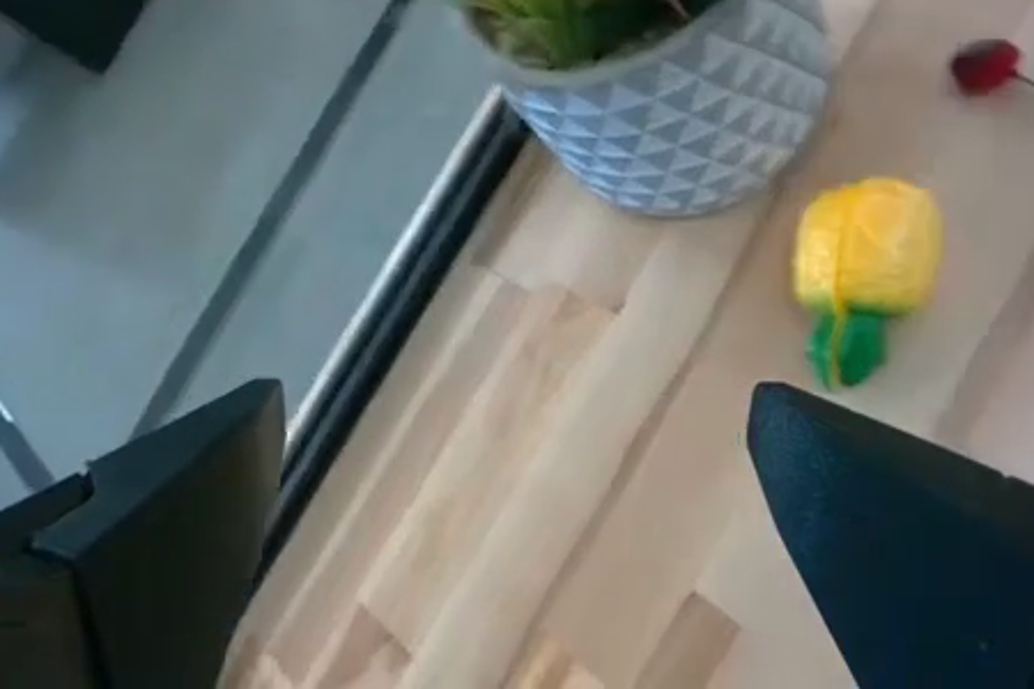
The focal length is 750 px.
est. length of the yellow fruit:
8 centimeters
